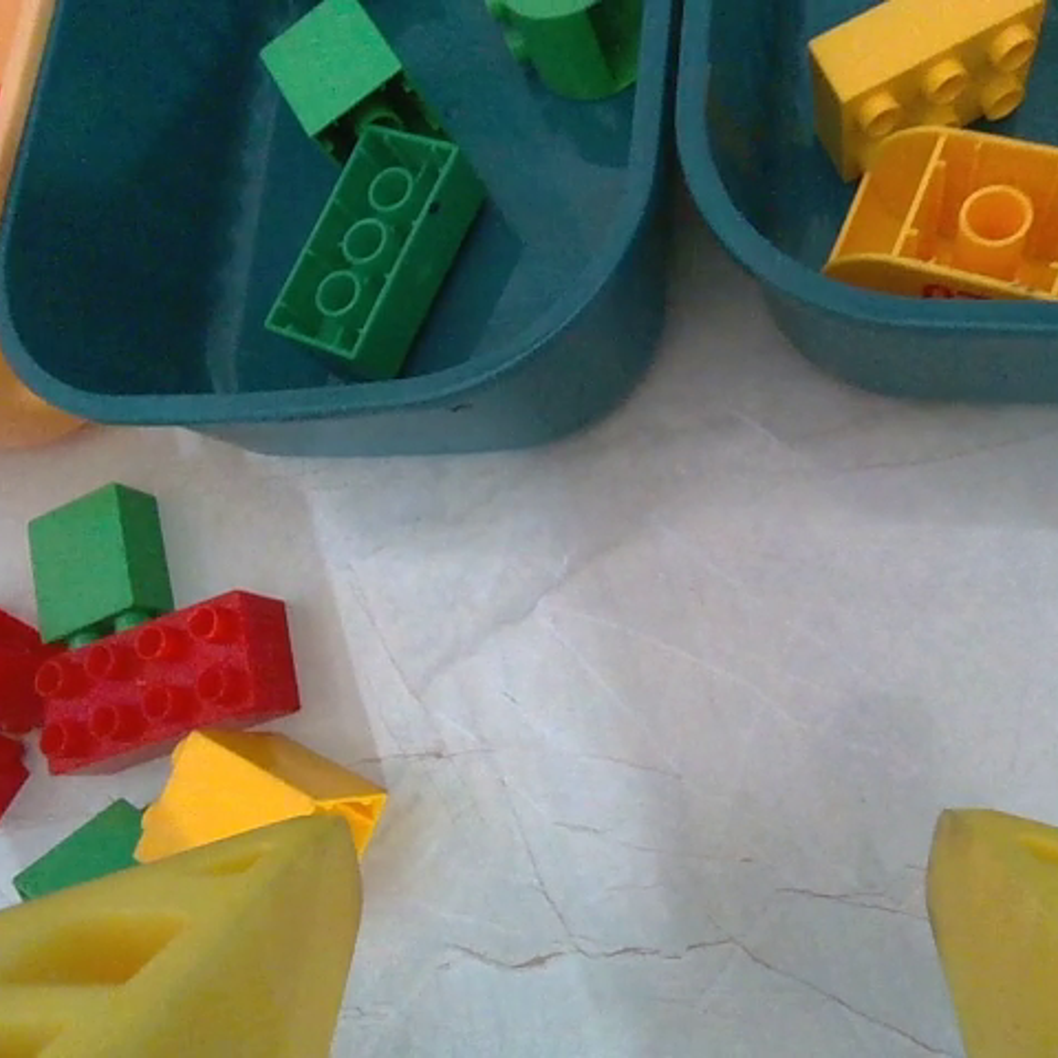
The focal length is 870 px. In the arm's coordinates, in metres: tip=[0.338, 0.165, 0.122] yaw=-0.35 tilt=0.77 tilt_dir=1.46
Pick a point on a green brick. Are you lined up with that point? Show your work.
Green brick: at (95, 549)
Where the gripper would land, going straight down: (752, 821)
Gap right in the image ≈ -0.177 m
Gap up in the image ≈ 0.074 m
Image right, in the arm's axes = (cos(yaw), sin(yaw)) = (cos(-0.35), sin(-0.35)) = (0.939, -0.343)
Image up, in the arm's axes = (-sin(yaw), cos(yaw)) = (0.343, 0.939)
Move = gap right * image right + gap up * image up = -0.177 * (0.939, -0.343) + 0.074 * (0.343, 0.939) = (-0.141, 0.130) m
New position = tip + move = (0.338, 0.165) + (-0.141, 0.130) = (0.197, 0.295) m
Distance to move = sqrt((-0.141)^2 + 0.130^2) = 0.192 m
Lined up (within 0.02 m)? 0.192 >= 0.02, so no
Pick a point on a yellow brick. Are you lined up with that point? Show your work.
Yellow brick: at (904, 65)
Where the gripper would land, going straight down: (752, 821)
Gap right in the image ≈ 0.048 m
Gap up in the image ≈ 0.160 m
Image right, in the arm's axes = (cos(yaw), sin(yaw)) = (cos(-0.35), sin(-0.35)) = (0.939, -0.343)
Image up, in the arm's axes = (-sin(yaw), cos(yaw)) = (0.343, 0.939)
Move = gap right * image right + gap up * image up = 0.048 * (0.939, -0.343) + 0.160 * (0.343, 0.939) = (0.100, 0.134) m
New position = tip + move = (0.338, 0.165) + (0.100, 0.134) = (0.438, 0.299) m
Distance to move = sqrt(0.100^2 + 0.134^2) = 0.167 m
Lined up (within 0.02 m)? 0.167 >= 0.02, so no
